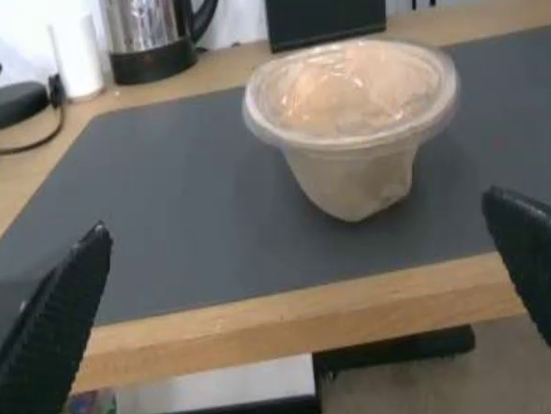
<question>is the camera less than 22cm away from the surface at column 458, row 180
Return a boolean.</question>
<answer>False</answer>
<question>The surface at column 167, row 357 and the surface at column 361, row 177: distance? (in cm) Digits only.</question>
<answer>14.0</answer>
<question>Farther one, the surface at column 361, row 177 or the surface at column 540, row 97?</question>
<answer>surface at column 540, row 97</answer>
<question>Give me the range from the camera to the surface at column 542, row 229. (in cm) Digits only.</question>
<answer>10.2</answer>
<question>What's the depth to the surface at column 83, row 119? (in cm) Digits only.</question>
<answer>63.7</answer>
